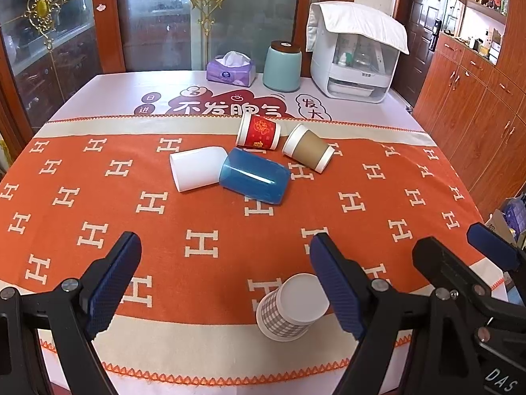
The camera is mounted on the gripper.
<question>Hey, quick one: is the teal jar or the blue cup at pixel x=258, y=178 the smaller object in real life? Answer in JSON.</question>
<answer>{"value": "blue cup"}</answer>
<question>The white cup at pixel x=198, y=167 is the goal; which way does the tissue box at pixel x=243, y=75 move relative to the camera: farther or closer? Answer in JSON.</question>
<answer>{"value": "closer"}</answer>
<question>To get the teal jar over to the blue cup at pixel x=258, y=178, would it have to move closer to the camera or farther from the camera? Answer in JSON.</question>
<answer>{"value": "closer"}</answer>
<question>Hey, can you tell me if the red cup at pixel x=258, y=133 is narrower than 15 centimetres? Answer in JSON.</question>
<answer>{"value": true}</answer>
